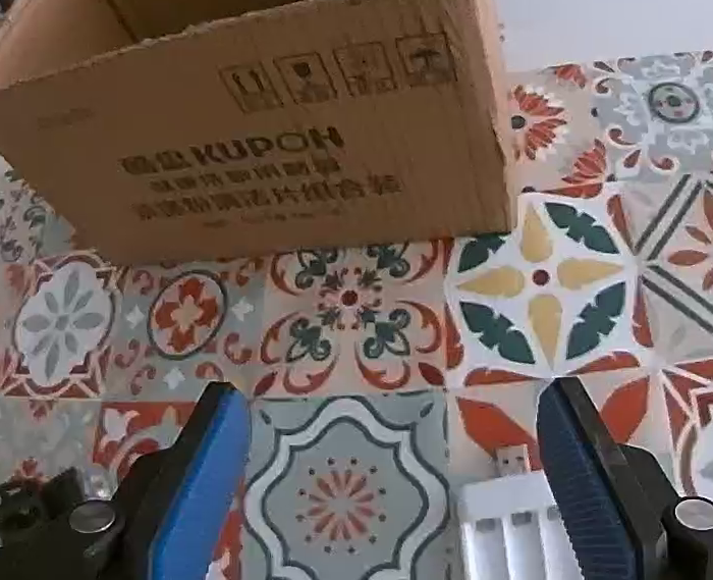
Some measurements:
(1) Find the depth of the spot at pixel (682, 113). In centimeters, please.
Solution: 30.0 centimeters
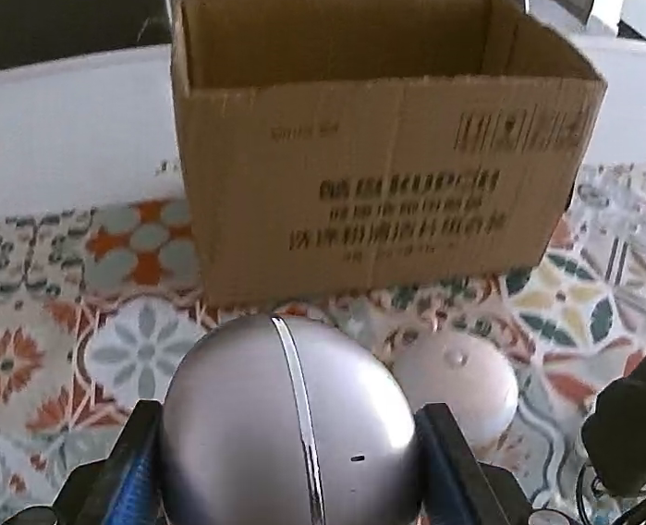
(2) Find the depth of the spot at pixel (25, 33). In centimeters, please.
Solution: 61.5 centimeters
